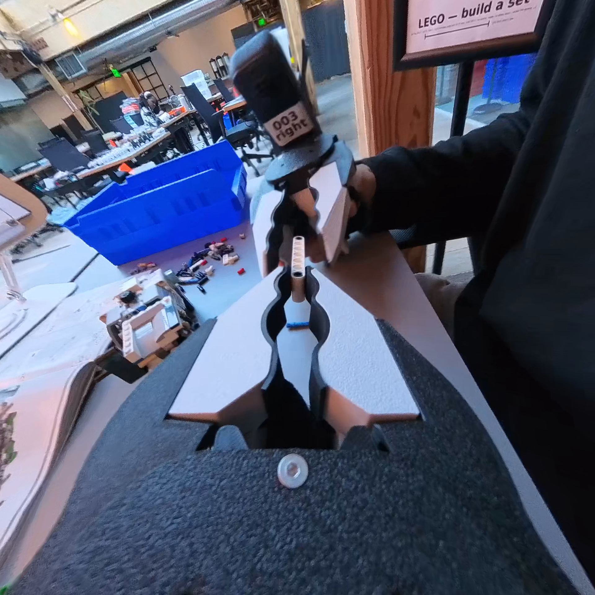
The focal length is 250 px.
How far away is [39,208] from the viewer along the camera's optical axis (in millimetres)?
423

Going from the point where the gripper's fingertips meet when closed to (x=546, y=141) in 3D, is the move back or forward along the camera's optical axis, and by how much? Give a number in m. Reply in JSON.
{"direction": "forward", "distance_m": 0.054}

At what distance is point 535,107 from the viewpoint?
266 mm

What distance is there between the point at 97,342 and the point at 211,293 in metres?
0.15

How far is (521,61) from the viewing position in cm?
221.9

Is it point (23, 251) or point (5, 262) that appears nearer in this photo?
point (5, 262)

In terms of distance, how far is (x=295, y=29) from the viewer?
3.77 meters

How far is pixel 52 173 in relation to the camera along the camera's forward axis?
378.7 centimetres

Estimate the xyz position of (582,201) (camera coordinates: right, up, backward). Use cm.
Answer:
(18.7, 6.3, -16.4)

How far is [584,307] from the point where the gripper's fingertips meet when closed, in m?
0.19

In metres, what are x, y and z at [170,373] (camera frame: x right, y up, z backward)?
(-0.038, -0.023, -0.075)

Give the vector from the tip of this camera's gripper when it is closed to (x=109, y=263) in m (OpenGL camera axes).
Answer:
(-0.383, 0.055, -0.356)

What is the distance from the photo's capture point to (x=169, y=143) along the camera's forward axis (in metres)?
3.57

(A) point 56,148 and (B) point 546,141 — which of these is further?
(A) point 56,148

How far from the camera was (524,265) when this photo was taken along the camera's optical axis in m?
0.22

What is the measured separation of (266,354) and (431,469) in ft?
0.17

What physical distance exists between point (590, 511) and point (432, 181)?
1.016 feet

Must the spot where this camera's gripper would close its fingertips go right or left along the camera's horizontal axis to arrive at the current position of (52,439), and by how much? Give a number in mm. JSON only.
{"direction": "left", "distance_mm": 224}

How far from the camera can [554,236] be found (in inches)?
7.35

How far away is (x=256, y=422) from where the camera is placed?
0.07 metres

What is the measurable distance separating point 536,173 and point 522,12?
0.35 metres

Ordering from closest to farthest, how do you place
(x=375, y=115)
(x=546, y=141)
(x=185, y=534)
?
(x=185, y=534)
(x=546, y=141)
(x=375, y=115)

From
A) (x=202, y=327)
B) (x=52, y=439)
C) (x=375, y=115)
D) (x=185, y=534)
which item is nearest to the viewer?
(x=185, y=534)

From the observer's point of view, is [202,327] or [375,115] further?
[375,115]

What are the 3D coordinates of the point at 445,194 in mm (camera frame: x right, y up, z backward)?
(186, 129, -313)

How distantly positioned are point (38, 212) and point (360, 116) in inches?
31.30

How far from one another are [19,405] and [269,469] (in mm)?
351
